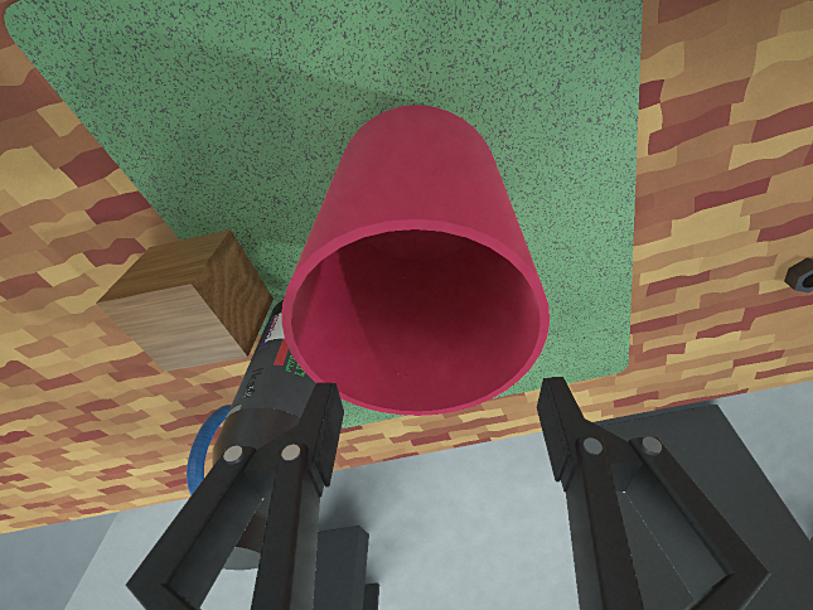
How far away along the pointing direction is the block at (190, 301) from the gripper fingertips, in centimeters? About 8 cm, forward only.
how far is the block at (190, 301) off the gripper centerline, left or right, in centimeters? Estimate: 12 cm to the left.
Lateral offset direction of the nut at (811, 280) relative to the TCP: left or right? That's right.
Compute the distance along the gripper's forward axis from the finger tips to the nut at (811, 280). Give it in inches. The nut at (811, 280): 5 in.
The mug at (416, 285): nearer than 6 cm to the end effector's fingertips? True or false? false
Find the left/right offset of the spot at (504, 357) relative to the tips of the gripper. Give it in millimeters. 27 mm to the right, roughly.
